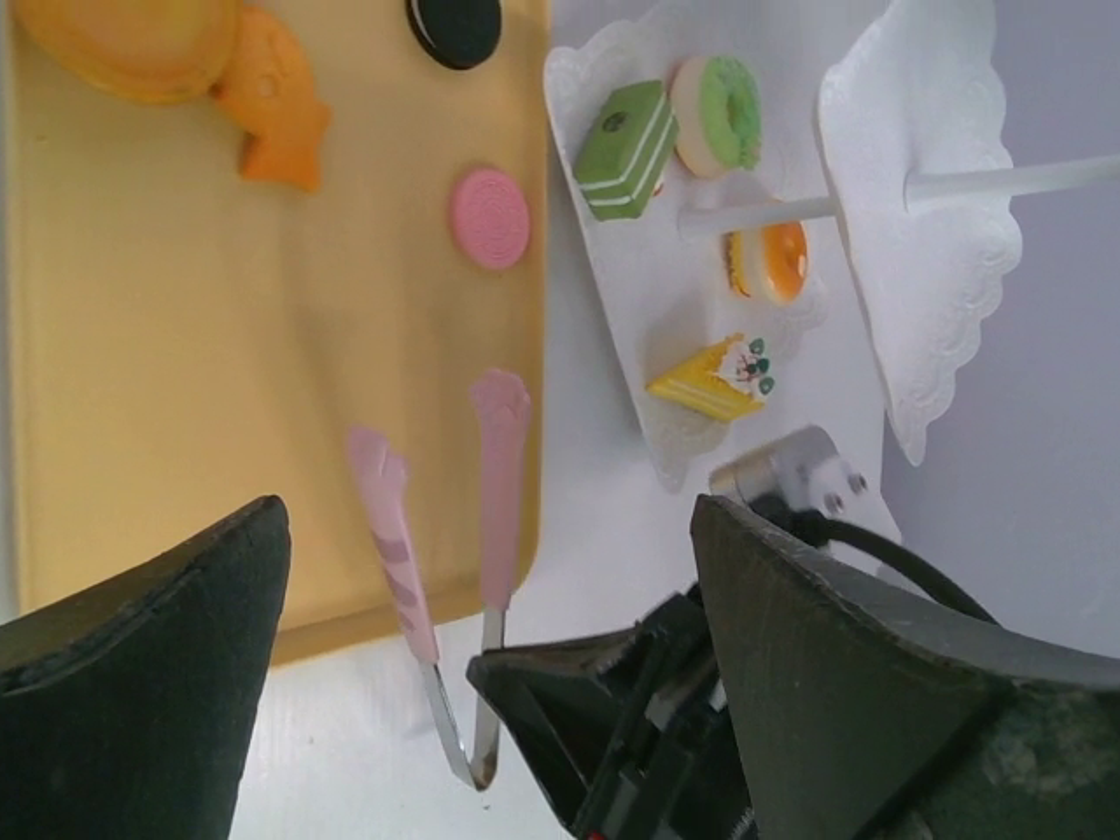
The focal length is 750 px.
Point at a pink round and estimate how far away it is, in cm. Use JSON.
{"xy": [487, 209], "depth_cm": 34.1}
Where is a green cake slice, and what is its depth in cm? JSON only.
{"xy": [632, 135], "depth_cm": 37.4}
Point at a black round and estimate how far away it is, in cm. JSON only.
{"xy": [455, 44], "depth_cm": 31.8}
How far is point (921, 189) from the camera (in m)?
0.356
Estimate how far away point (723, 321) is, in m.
0.497
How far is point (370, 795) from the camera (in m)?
0.323
